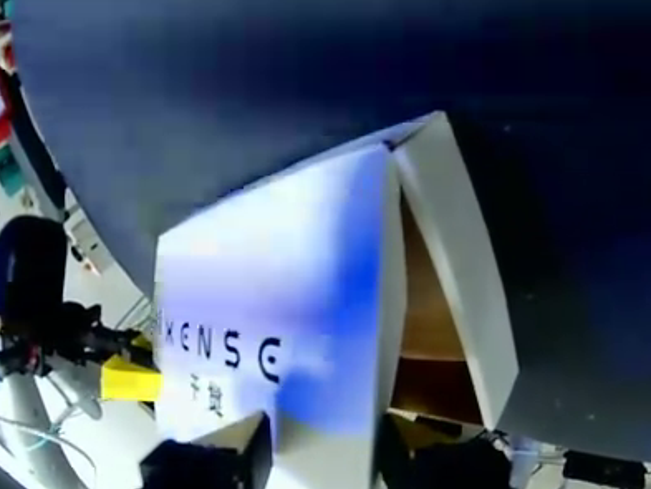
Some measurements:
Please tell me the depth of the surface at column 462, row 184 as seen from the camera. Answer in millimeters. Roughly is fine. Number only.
114

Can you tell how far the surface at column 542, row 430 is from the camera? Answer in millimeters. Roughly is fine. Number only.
173

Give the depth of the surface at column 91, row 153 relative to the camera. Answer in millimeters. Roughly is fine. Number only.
365

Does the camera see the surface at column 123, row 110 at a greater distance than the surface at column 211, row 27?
yes

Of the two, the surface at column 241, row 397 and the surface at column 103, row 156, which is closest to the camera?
surface at column 241, row 397

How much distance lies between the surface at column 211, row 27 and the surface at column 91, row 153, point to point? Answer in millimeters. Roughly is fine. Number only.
327

